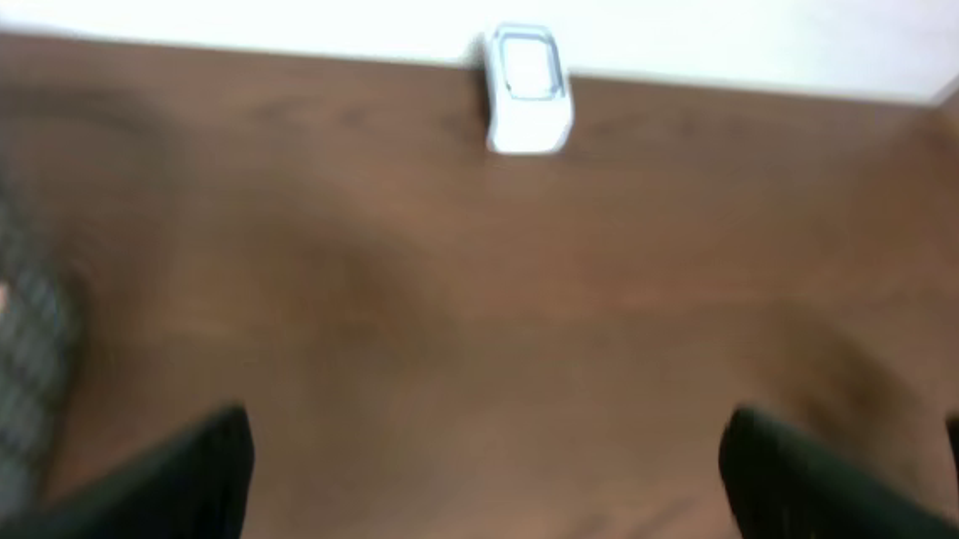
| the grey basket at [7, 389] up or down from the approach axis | down |
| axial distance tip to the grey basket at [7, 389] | 17cm |
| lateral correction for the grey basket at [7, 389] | left 27cm |
